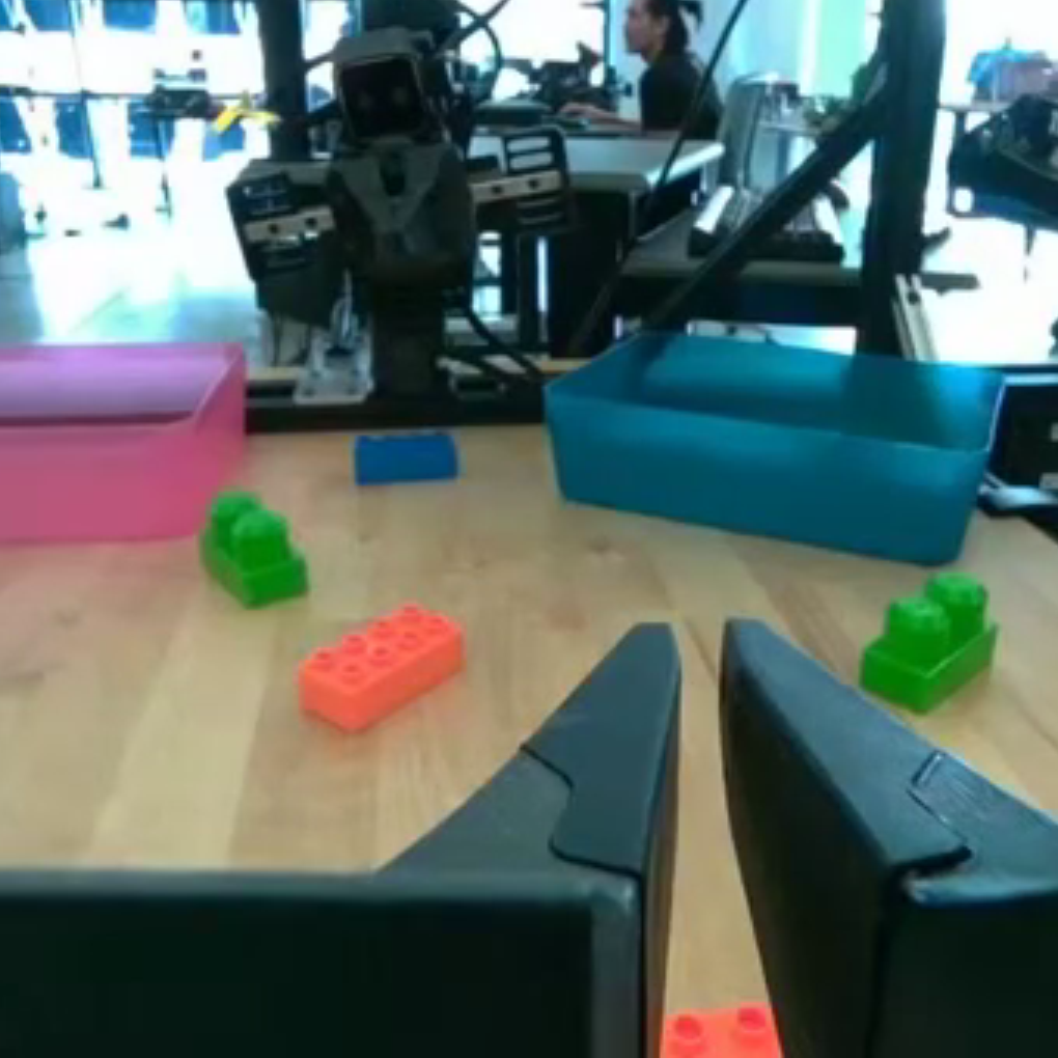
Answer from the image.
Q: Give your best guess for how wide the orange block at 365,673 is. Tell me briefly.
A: About 36 millimetres.
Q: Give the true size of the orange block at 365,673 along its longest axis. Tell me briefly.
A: It's about 70 millimetres long.
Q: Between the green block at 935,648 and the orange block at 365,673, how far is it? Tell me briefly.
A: 230 millimetres
